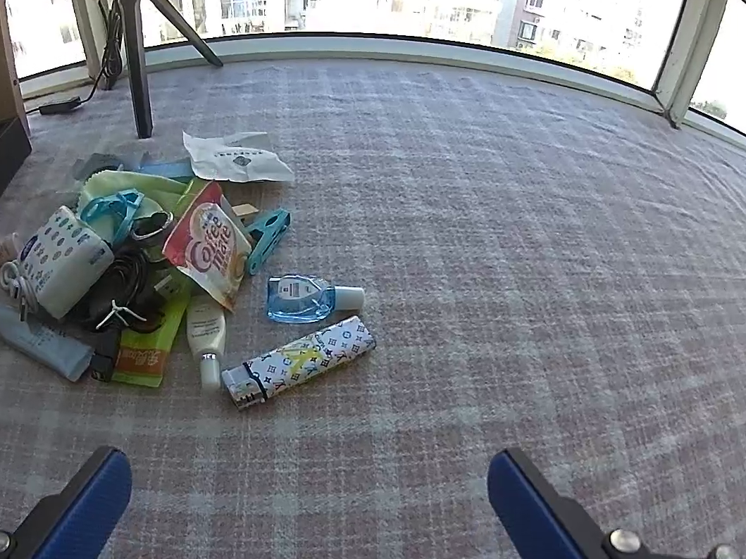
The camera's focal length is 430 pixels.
1. Suppose the blue bottle at (297, 298) is rotated so it points at the white tube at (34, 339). Does it then point right or left in the camera's view?
left
2. Along the camera's left-right direction, which way would the white tube have to move to get closer to the blue bottle at (297, 298): left or right?
right
